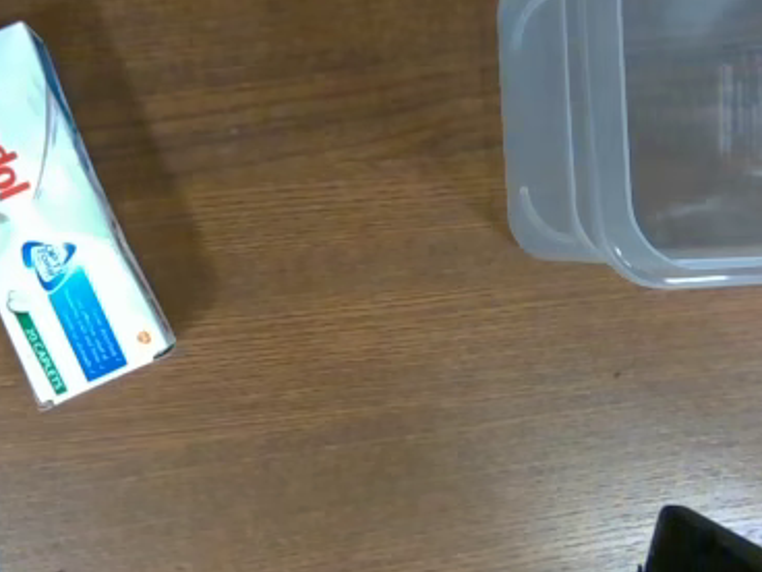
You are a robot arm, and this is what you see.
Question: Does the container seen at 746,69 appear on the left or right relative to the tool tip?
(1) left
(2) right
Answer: 2

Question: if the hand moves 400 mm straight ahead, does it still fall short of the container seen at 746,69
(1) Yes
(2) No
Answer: 2

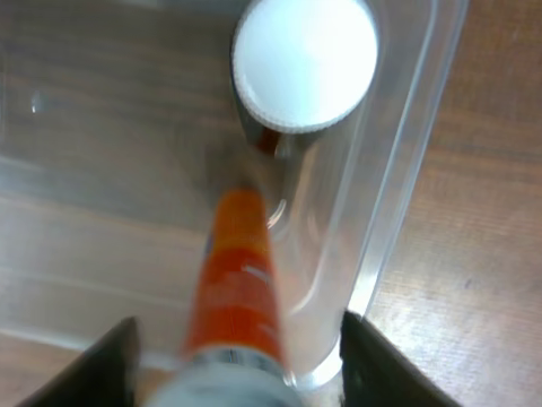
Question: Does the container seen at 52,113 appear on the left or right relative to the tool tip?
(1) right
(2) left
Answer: 2

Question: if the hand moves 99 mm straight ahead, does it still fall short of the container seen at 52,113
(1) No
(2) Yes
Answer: 2

